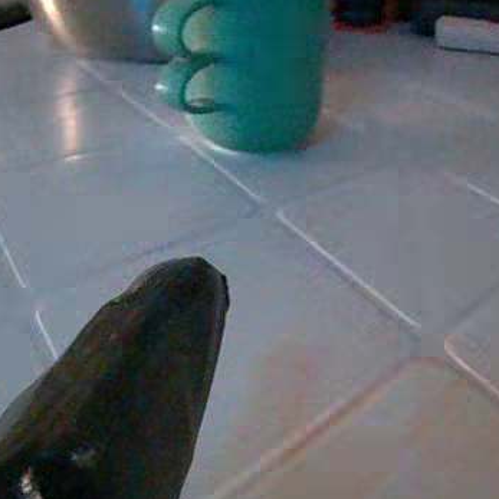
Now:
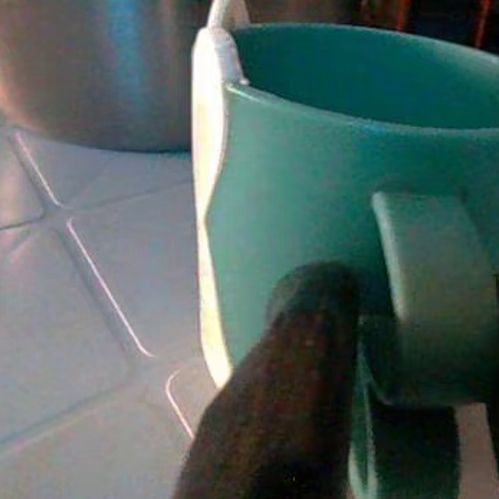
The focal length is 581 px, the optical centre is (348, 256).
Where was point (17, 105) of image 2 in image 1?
[72, 37]
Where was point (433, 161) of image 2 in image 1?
out of view
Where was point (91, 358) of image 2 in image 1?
[138, 131]
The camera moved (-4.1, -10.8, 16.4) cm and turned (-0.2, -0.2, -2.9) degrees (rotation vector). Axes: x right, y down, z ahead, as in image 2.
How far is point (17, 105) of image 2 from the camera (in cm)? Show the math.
In image 1: (72, 37)
Lens distortion: small
With the camera's turn undone = (72, 37) rotated by (0.2, 0.2, 2.9) degrees = (86, 21)
Shift in y = 21 − 105 = -84 px
Pixels from centre = 21 − 256 = -235 px
Depth = (focal length × move down − pixels from centre × move ahead) / shift = (581 × (-10.8) − (-235) × 16.4) / (-84) = (-6274.8 − (-3854)) / (-84) = -2420.8 / (-84) = 28.8 cm
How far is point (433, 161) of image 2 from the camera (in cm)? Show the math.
In image 1: out of view, so can't triangulate
Estimated depth ≈ 9.4 cm
